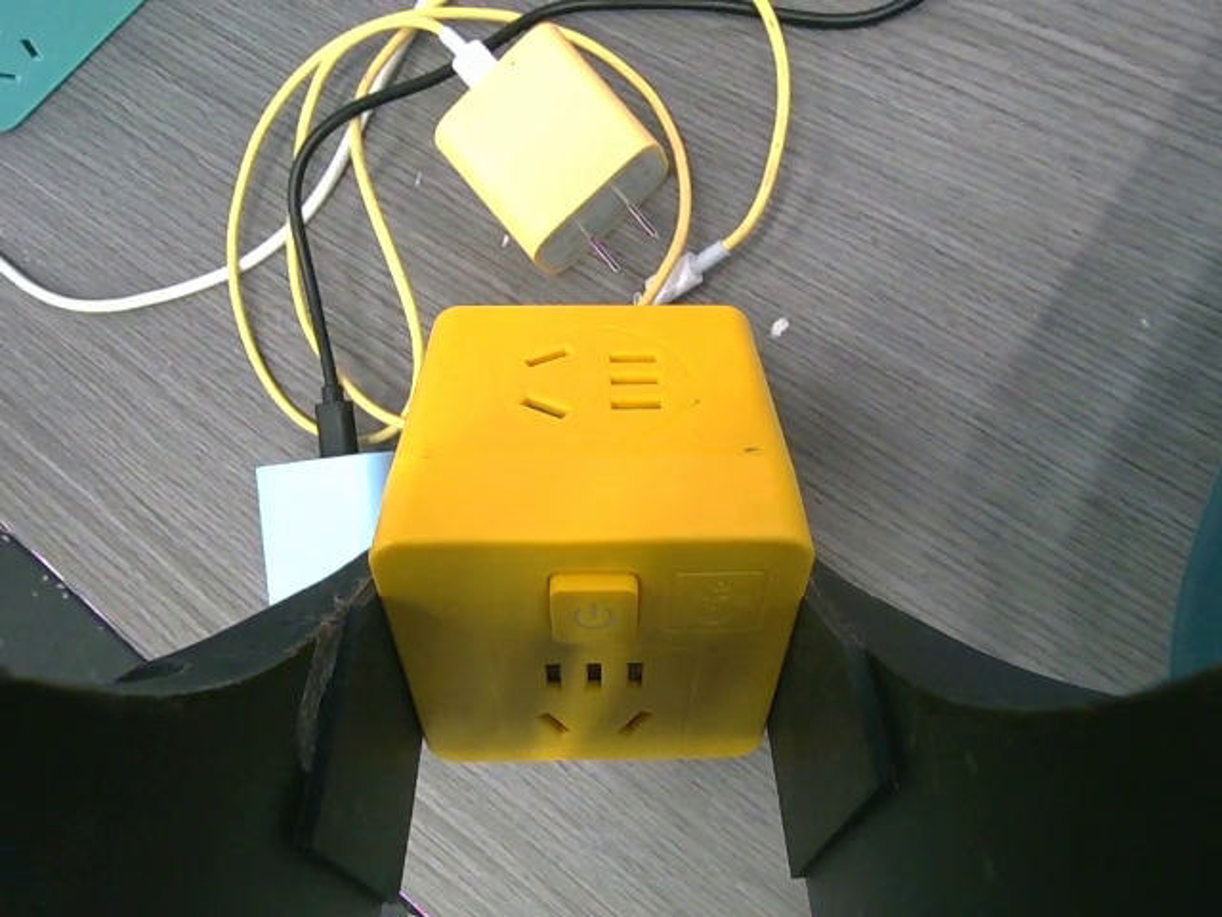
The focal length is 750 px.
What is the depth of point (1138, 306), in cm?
16.9
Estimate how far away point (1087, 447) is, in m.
0.170
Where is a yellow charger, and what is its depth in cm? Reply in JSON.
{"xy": [592, 558], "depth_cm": 10.0}
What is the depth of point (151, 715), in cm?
5.4
